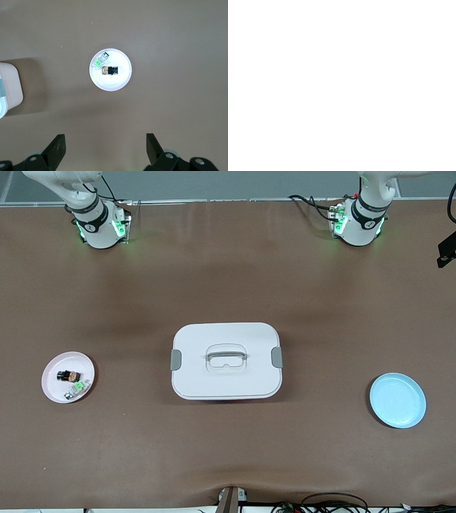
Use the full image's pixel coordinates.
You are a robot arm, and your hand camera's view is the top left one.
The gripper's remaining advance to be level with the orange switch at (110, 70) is 43.9cm.
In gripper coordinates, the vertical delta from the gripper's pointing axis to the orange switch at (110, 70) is 7.5cm up.
